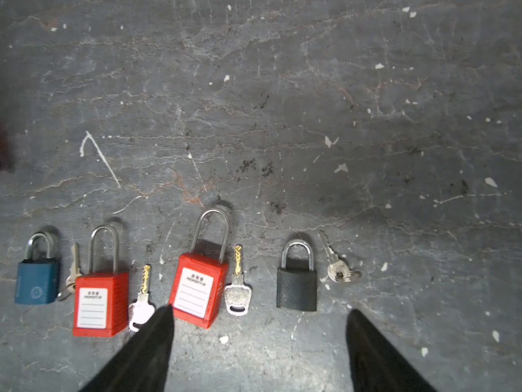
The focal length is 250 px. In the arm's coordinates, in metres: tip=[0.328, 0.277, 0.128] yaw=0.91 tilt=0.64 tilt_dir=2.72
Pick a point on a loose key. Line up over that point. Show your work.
Loose key: at (236, 289)
Going straight down, the gripper lands at: (279, 266)
Gap right in the picture ≈ -0.038 m
Gap up in the picture ≈ -0.019 m
Picture right, in the arm's axes = (cos(yaw), sin(yaw)) = (cos(0.91), sin(0.91)) = (0.614, 0.790)
Picture up, in the arm's axes = (-sin(yaw), cos(yaw)) = (-0.790, 0.614)
Move = gap right × picture right + gap up × picture up = -0.038 × (0.614, 0.790) + (-0.019) × (-0.790, 0.614) = (-0.008, -0.042) m
Target = tip + move = (0.328, 0.277) + (-0.008, -0.042) = (0.320, 0.235) m
Distance to move = √((-0.008)² + (-0.042)²) = 0.043 m
Lined up before moving (within 0.02 m)? 0.043 ≥ 0.02, so no
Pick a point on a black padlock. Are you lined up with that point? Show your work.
Black padlock: at (296, 285)
Going straight down, the gripper lands at: (279, 266)
Gap right in the picture ≈ 0.013 m
Gap up in the picture ≈ -0.012 m
Picture right, in the arm's axes = (cos(yaw), sin(yaw)) = (cos(0.91), sin(0.91)) = (0.614, 0.790)
Picture up, in the arm's axes = (-sin(yaw), cos(yaw)) = (-0.790, 0.614)
Move = gap right × picture right + gap up × picture up = 0.013 × (0.614, 0.790) + (-0.012) × (-0.790, 0.614) = (0.017, 0.003) m
Target = tip + move = (0.328, 0.277) + (0.017, 0.003) = (0.345, 0.280) m
Distance to move = √(0.017² + 0.003²) = 0.017 m
Lined up (within 0.02 m)? 0.017 < 0.02, so yes
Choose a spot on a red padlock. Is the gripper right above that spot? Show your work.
Red padlock: at (198, 285)
Going straight down, the gripper lands at: (279, 266)
Gap right in the picture ≈ -0.064 m
Gap up in the picture ≈ -0.013 m
Picture right, in the arm's axes = (cos(yaw), sin(yaw)) = (cos(0.91), sin(0.91)) = (0.614, 0.790)
Picture up, in the arm's axes = (-sin(yaw), cos(yaw)) = (-0.790, 0.614)
Move = gap right × picture right + gap up × picture up = -0.064 × (0.614, 0.790) + (-0.013) × (-0.790, 0.614) = (-0.029, -0.059) m
Target = tip + move = (0.328, 0.277) + (-0.029, -0.059) = (0.299, 0.218) m
Distance to move = √((-0.029)² + (-0.059)²) = 0.066 m
Lined up (within 0.02 m)? 0.066 ≥ 0.02, so no
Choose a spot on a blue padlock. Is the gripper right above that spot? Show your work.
Blue padlock: at (36, 280)
Going straight down, the gripper lands at: (279, 266)
Gap right in the picture ≈ -0.224 m
Gap up in the picture ≈ -0.016 m
Picture right, in the arm's axes = (cos(yaw), sin(yaw)) = (cos(0.91), sin(0.91)) = (0.614, 0.790)
Picture up, in the arm's axes = (-sin(yaw), cos(yaw)) = (-0.790, 0.614)
Move = gap right × picture right + gap up × picture up = -0.224 × (0.614, 0.790) + (-0.016) × (-0.790, 0.614) = (-0.125, -0.187) m
Target = tip + move = (0.328, 0.277) + (-0.125, -0.187) = (0.203, 0.090) m
Distance to move = √((-0.125)² + (-0.187)²) = 0.225 m
Lined up (within 0.02 m)? 0.225 ≥ 0.02, so no
